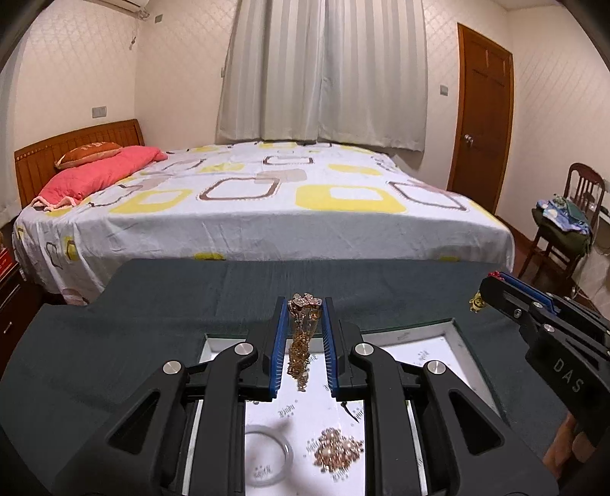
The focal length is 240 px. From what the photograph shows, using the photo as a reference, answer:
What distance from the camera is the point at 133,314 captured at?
0.987 feet

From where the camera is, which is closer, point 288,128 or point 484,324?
point 484,324

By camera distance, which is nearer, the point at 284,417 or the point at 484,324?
the point at 284,417

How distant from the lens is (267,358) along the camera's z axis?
0.077 metres

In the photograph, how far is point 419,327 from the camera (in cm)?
26.9

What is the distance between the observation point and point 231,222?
485mm

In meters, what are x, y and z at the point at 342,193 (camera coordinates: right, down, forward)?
(0.098, -0.141, 0.591)

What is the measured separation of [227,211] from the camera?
0.492 meters

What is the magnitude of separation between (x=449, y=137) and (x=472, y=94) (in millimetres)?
558

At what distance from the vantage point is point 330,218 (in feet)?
1.582

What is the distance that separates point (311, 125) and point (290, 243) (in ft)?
4.642

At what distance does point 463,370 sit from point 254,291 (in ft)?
1.148

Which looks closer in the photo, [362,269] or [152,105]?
[362,269]

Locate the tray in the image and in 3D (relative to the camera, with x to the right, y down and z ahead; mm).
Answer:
(450, 332), at (204, 119, 269)

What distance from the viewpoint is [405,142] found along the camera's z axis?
164.8 centimetres

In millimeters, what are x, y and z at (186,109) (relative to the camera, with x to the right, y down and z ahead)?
(-986, -1157, 1533)

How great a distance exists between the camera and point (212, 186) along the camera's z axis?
26.68 inches

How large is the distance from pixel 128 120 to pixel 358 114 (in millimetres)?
1941
